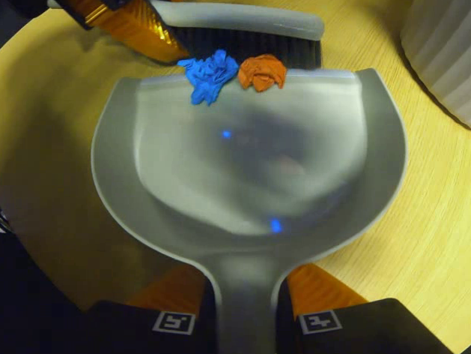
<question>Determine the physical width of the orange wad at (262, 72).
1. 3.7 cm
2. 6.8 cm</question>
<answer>1.</answer>
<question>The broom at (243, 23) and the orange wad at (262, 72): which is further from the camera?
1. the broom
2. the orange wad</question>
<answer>2.</answer>
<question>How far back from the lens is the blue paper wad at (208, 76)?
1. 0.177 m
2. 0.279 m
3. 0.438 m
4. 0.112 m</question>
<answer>1.</answer>
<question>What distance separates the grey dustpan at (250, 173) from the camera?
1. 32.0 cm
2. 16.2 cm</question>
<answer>2.</answer>
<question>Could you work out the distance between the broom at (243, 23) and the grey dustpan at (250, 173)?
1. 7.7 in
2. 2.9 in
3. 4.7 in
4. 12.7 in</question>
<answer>3.</answer>
